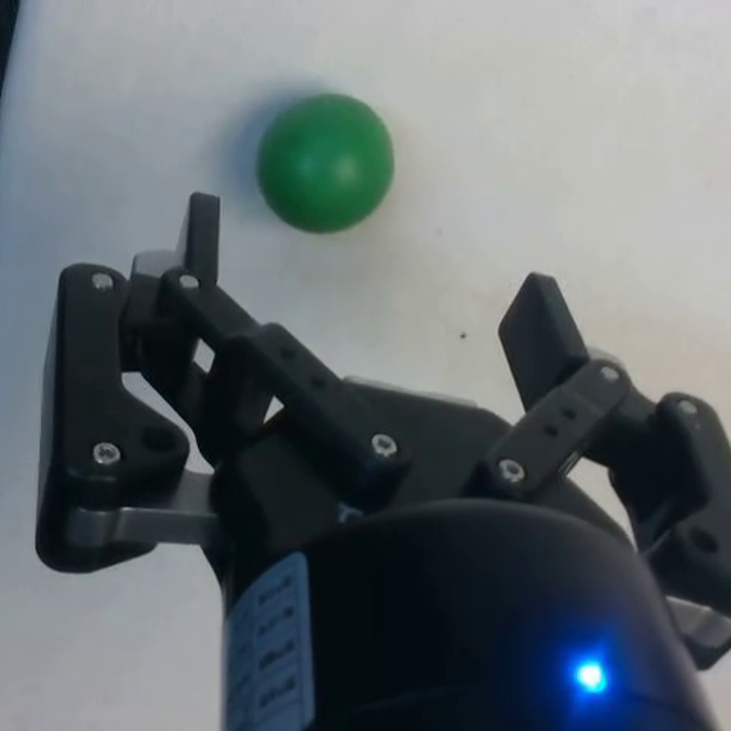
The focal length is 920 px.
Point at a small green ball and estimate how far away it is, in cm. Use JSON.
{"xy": [328, 151], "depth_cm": 29.1}
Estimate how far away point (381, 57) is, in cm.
30.3
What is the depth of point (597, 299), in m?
0.347
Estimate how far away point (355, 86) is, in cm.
30.9
